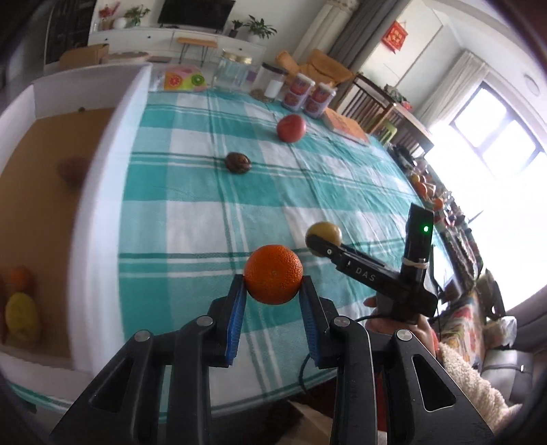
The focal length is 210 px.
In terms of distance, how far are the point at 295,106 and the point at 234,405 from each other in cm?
71.0

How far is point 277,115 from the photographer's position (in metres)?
0.529

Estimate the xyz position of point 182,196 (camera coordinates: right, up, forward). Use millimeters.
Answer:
(-121, 41, 269)

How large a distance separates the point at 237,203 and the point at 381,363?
0.274 metres

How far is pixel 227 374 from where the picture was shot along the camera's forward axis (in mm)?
176

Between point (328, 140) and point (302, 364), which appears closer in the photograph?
point (302, 364)

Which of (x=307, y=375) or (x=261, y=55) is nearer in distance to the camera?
(x=307, y=375)

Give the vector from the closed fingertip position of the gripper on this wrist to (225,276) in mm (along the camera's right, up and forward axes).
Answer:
(-52, -23, 108)

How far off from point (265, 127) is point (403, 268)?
418 millimetres

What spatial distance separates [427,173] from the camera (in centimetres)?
102.0

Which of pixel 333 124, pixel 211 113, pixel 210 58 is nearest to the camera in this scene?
pixel 211 113

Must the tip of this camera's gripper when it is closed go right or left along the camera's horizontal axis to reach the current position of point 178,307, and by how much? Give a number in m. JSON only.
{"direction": "left", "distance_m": 0.096}

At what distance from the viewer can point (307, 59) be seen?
75.78 inches

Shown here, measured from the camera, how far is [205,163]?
321 mm

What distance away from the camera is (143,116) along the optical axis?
32.1 cm

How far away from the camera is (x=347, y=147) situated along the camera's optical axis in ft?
2.028

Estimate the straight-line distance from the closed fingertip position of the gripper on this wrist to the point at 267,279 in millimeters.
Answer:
17

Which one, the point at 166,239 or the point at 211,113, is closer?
the point at 166,239

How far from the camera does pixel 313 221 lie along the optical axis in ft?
1.151

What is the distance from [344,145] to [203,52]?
240.4cm

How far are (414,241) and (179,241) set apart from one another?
264mm

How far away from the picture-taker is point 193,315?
0.649 feet

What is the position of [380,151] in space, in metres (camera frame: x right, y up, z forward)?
(0.477, 0.326, 0.787)

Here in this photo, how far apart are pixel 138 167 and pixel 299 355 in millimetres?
338

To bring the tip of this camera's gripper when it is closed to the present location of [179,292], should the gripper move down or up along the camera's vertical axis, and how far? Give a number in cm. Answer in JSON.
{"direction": "down", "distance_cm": 3.6}

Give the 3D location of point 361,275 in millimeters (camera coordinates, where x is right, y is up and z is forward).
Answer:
(91, -48, 195)

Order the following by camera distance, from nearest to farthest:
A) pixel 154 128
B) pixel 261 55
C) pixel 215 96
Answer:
pixel 154 128, pixel 215 96, pixel 261 55
